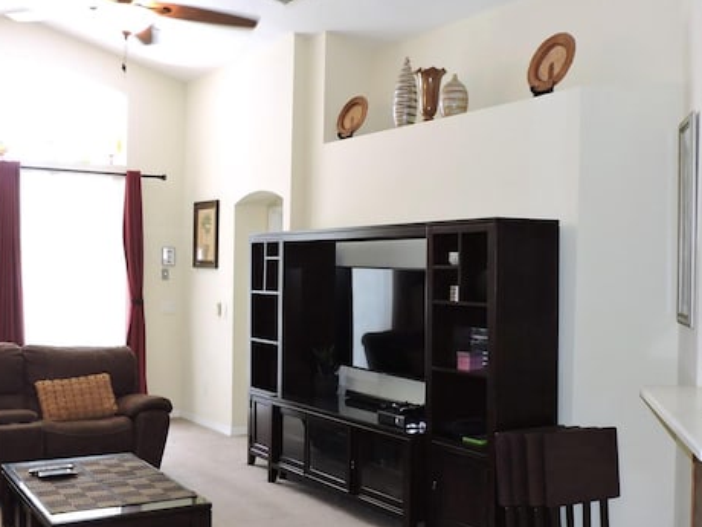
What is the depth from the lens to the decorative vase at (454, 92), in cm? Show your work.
Edge pixels: (454, 74), (454, 115)
Actual span parallel to the image plane ≈ 26.1 cm
Span in pixels = 115 − 74 = 41 px
Focal length ≈ 870 px
Depth = focal length × actual span ÷ span in pixels = 870 × 26.1 ÷ 41 = 553.8 cm
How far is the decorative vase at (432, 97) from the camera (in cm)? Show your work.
Edge pixels: (426, 67), (432, 120)
Actual span parallel to the image plane ≈ 34.6 cm
Span in pixels = √((432 − 426)² + (120 − 67)²) = 53 px
Depth = focal length × actual span ÷ span in pixels = 870 × 34.6 ÷ 53 = 568.0 cm
